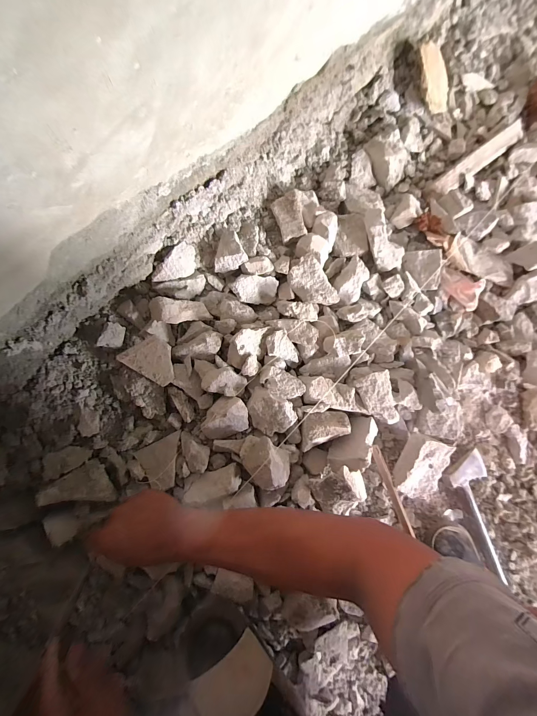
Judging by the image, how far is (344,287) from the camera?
516 mm

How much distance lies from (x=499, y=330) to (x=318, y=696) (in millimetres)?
719

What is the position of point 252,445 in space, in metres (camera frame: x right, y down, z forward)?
(-0.024, 0.135, 0.447)

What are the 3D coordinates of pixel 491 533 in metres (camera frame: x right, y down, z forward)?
(0.424, 0.333, 0.550)

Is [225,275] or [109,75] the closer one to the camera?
[109,75]

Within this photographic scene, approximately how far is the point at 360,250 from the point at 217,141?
0.303 meters

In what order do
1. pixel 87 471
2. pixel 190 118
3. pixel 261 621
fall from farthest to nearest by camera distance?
pixel 261 621 > pixel 87 471 > pixel 190 118

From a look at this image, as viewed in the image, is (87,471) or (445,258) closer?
(87,471)

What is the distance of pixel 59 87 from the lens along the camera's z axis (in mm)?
186

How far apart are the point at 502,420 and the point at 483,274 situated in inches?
11.47

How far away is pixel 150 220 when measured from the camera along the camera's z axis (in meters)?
0.394

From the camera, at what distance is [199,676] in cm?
40.4

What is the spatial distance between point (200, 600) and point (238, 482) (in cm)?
21.0

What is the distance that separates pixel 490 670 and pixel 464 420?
50.0cm

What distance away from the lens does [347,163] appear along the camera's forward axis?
562 millimetres

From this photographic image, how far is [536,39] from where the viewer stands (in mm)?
641

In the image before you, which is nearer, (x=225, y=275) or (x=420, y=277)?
(x=225, y=275)

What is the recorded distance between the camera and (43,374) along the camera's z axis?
43.2 centimetres

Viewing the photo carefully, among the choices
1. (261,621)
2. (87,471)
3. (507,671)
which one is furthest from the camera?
(261,621)

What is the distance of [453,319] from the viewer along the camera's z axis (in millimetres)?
557

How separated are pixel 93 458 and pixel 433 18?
40.50 inches

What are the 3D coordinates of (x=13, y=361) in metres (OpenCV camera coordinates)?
(-0.337, 0.005, 0.381)

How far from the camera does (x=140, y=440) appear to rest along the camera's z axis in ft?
1.530
